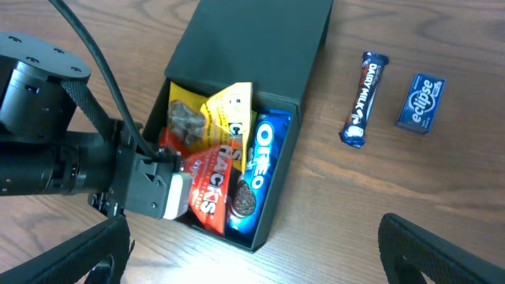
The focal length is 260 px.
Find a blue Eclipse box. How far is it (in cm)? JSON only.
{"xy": [418, 113], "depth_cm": 33.4}
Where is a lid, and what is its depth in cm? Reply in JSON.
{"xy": [251, 39], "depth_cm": 35.4}
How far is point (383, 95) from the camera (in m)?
0.37
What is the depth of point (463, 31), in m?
0.37
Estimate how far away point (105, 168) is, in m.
0.24
